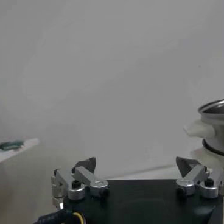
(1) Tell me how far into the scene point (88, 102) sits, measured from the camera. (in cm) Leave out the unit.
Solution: 73.8
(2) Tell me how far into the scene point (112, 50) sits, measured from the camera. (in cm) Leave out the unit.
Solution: 70.3
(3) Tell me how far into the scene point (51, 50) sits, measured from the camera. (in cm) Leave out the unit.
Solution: 74.3
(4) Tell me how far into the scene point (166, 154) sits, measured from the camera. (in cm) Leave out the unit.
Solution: 70.9
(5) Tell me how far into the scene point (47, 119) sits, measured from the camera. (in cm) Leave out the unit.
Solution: 77.2
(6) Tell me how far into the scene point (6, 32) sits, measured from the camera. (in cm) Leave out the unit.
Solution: 76.6
